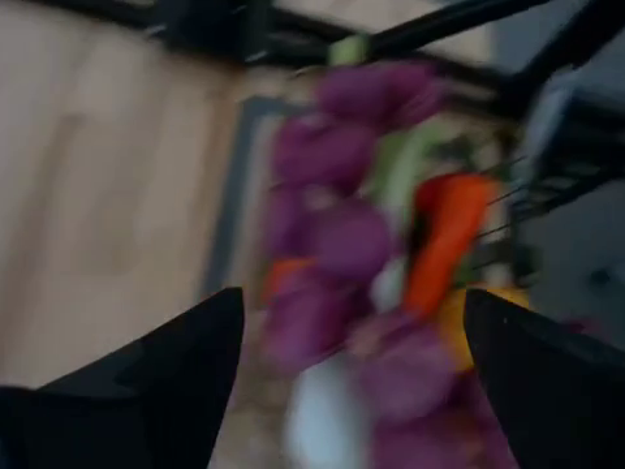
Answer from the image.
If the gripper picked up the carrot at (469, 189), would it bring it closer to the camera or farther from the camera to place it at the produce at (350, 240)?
closer

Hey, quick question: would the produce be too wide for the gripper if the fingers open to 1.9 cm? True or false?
true

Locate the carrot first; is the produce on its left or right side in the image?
left

